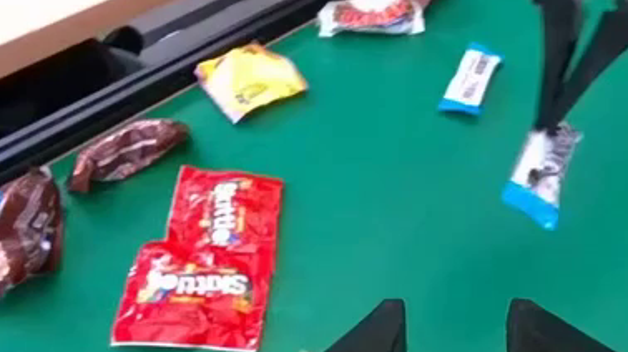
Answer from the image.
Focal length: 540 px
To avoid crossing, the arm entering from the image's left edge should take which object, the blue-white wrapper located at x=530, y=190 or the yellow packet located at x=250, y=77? the yellow packet
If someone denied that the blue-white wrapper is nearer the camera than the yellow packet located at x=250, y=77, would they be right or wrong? wrong
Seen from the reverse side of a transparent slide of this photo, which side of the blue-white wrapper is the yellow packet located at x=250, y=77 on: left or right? right
